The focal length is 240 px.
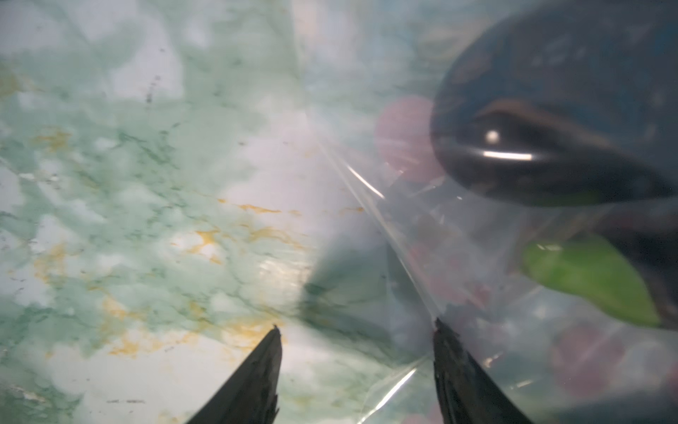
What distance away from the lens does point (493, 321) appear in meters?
0.093

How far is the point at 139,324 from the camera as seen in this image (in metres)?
0.121

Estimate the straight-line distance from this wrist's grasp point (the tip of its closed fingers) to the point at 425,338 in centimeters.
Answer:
3.0

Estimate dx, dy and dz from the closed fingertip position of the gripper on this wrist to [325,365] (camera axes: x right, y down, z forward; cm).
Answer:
(-1.3, 1.7, 1.4)

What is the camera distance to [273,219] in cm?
10.1

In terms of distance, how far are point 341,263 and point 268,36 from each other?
88mm

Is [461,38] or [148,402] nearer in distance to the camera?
[461,38]

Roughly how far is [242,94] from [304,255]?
0.066m

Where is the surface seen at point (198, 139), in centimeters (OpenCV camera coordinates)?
(-6.5, -2.7, 10.0)

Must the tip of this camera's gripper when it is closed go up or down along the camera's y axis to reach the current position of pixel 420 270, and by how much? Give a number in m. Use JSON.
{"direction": "up", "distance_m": 0.027}

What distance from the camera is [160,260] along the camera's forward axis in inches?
4.46

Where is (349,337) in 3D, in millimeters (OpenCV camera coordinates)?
(-1, 54, 105)

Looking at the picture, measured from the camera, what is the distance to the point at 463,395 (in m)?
0.069

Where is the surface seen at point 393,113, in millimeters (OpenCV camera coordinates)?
(15, -32, 86)

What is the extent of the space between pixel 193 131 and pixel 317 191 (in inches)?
2.32

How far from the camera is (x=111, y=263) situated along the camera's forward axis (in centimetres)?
11.8

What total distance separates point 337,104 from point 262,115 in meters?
0.031

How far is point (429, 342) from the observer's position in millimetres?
100

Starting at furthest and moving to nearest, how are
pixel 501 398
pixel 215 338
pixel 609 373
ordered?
pixel 215 338 > pixel 609 373 > pixel 501 398

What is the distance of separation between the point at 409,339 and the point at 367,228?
0.048m

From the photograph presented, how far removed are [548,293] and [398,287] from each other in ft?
0.176

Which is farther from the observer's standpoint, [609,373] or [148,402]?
[148,402]

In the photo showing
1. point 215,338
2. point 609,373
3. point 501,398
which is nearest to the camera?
point 501,398

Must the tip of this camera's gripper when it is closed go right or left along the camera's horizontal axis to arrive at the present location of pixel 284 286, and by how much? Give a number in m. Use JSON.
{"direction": "left", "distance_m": 0.031}

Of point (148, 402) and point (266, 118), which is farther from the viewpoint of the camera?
point (148, 402)

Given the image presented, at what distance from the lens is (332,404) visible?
0.111 m

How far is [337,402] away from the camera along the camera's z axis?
0.111 metres
